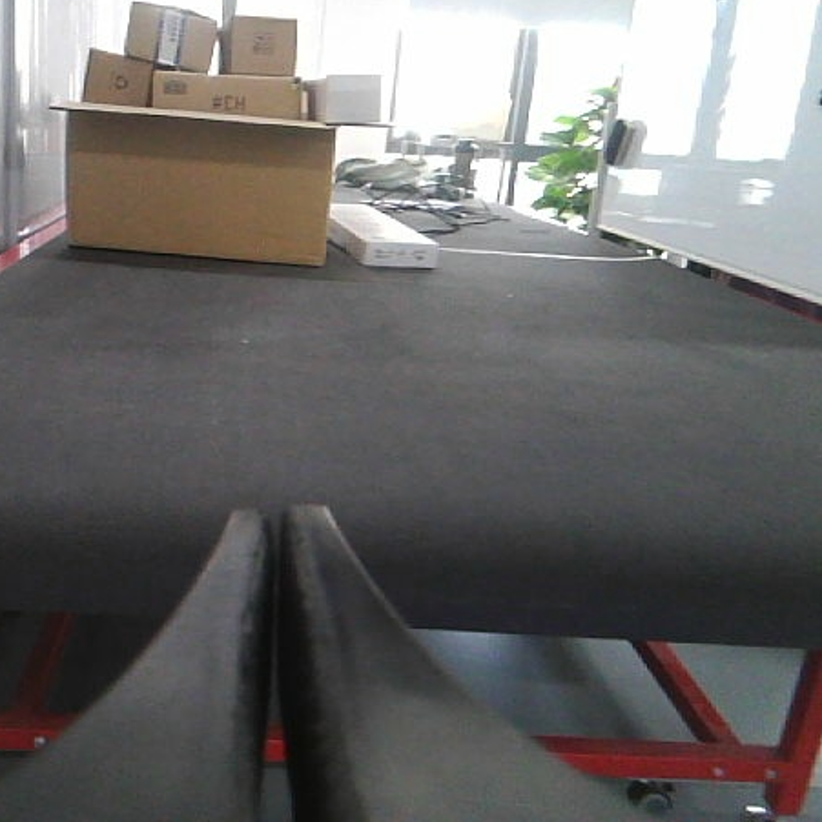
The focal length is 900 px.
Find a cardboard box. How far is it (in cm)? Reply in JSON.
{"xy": [164, 183], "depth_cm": 150.3}
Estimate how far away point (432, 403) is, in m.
0.86
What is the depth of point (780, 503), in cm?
69.3
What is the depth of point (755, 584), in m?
0.62
